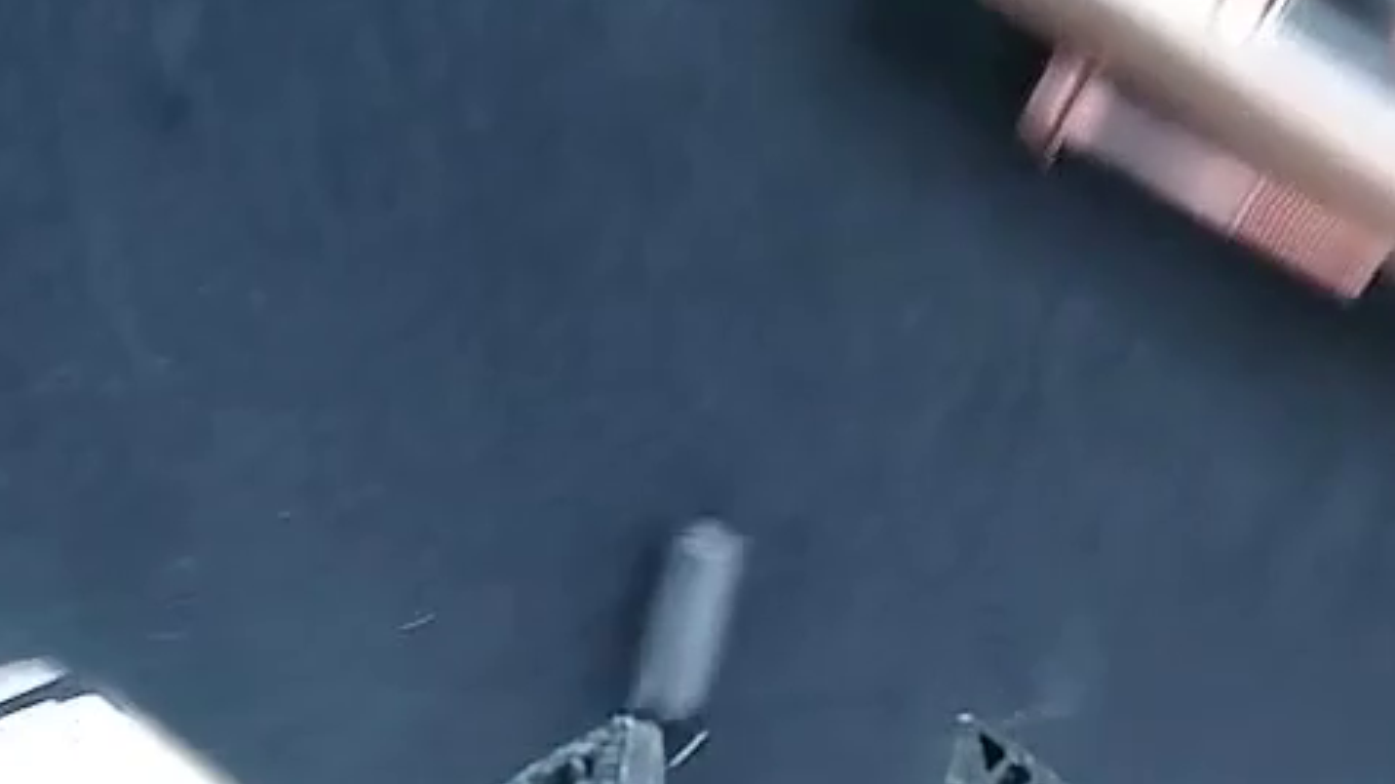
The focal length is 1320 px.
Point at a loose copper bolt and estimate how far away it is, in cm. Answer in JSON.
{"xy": [1212, 185], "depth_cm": 24.9}
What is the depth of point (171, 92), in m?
0.275
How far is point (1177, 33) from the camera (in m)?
0.223
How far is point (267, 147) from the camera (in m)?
0.274
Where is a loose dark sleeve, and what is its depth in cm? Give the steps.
Pixel: (685, 609)
Edge pixels: (648, 612), (731, 632)
Apparent size = √((731 − 648)² + (632 − 612)²) = 85 px
Real size ≈ 1.8 cm
Depth = focal length × real size / apparent size = 1320 × 1.8 / 85 = 28.0 cm
